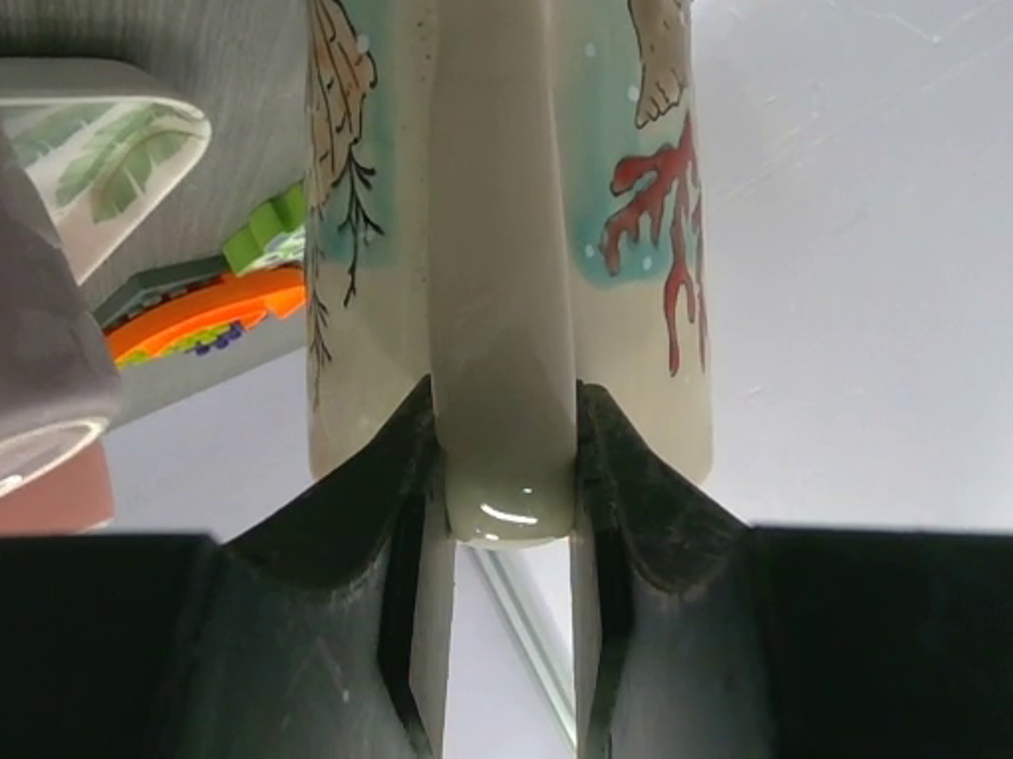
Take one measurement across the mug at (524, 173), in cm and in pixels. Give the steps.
Physical size ~ 7.5 cm
Edges: (306, 177), (697, 170)
Size in pixels = sqrt((697 - 306)**2 + (177 - 170)**2) = 391 px
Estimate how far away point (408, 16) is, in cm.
14.6
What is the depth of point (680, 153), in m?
0.165
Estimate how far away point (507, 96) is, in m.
0.128
